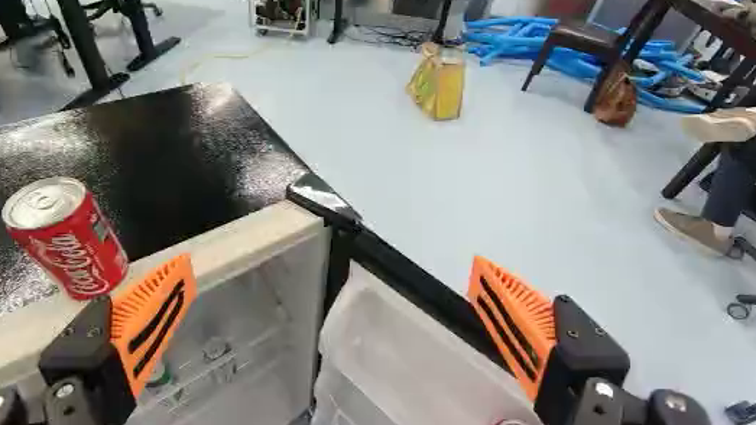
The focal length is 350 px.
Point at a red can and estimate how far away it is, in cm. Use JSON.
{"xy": [52, 217], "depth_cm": 25.9}
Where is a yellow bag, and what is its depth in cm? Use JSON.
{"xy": [435, 87], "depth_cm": 206.7}
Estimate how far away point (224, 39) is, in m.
2.813
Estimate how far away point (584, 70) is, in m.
2.701
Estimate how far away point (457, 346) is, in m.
0.341
